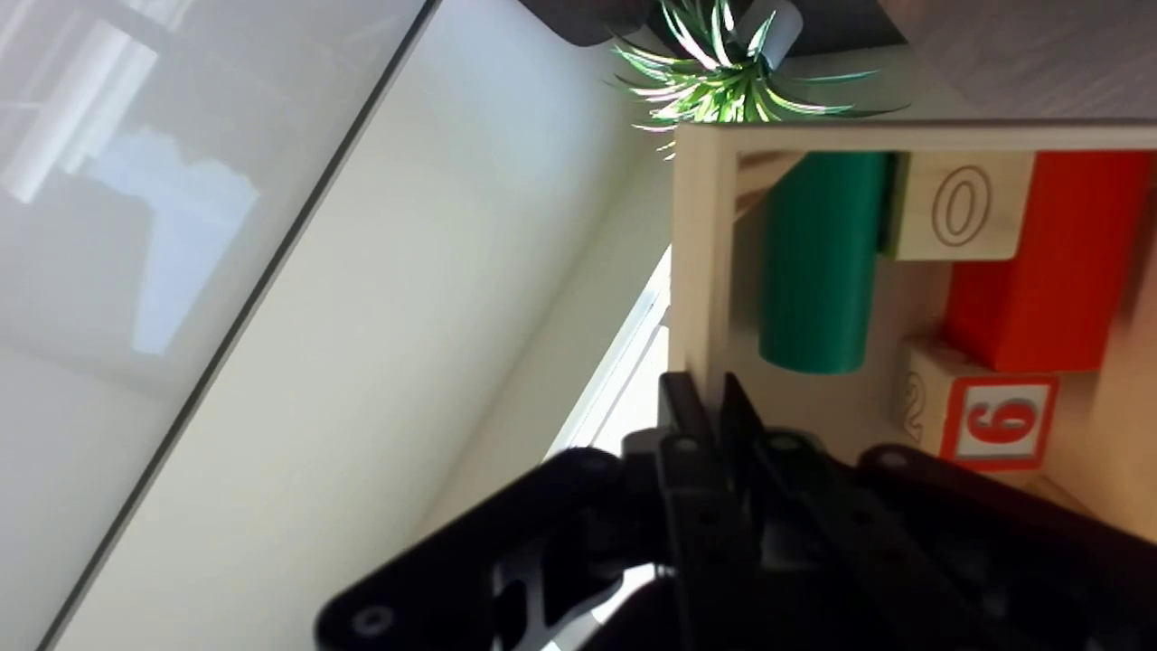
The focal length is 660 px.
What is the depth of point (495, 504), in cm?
10.6
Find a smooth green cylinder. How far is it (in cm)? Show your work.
Position in the image: (825, 200)
Endpoints: (764, 253), (873, 266)
Apparent size = √((873 − 764)² + (266 − 253)²) = 110 px
Physical size ≈ 2.9 cm
Depth = focal length × physical size ÷ apparent size = 660 × 2.9 ÷ 110 = 17.4 cm
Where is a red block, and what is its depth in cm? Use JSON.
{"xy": [1034, 301], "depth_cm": 18.9}
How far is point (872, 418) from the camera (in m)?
0.222
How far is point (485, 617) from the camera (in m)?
0.086
